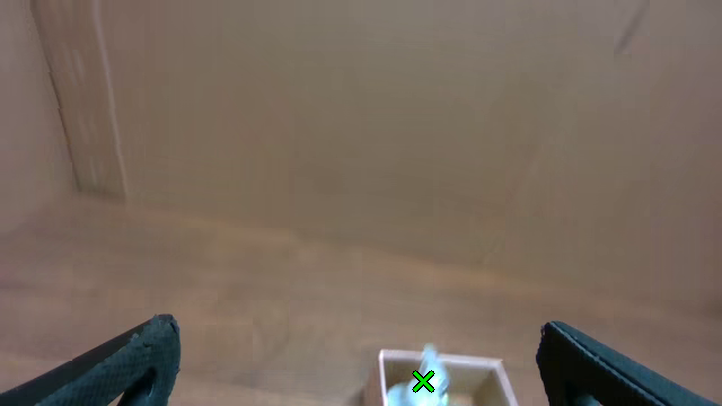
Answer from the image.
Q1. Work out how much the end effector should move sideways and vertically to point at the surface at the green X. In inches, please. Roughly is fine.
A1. 3 in to the right and 12 in down

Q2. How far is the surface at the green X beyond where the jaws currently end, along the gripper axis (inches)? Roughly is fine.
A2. 9 in

